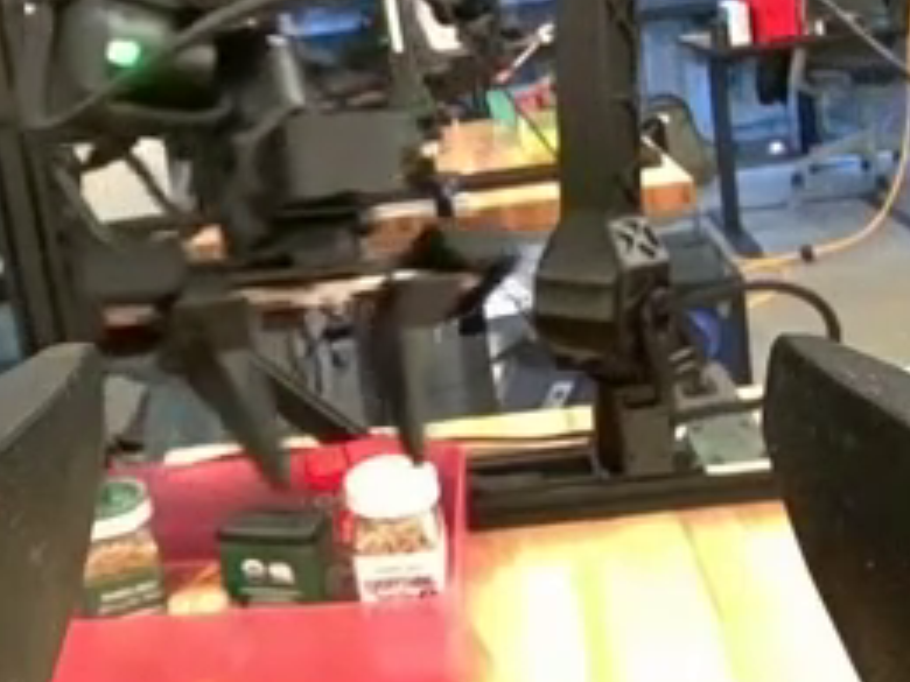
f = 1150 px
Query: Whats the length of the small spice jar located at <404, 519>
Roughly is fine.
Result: About 7 cm.
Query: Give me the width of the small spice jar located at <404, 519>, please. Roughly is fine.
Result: About 4 cm.
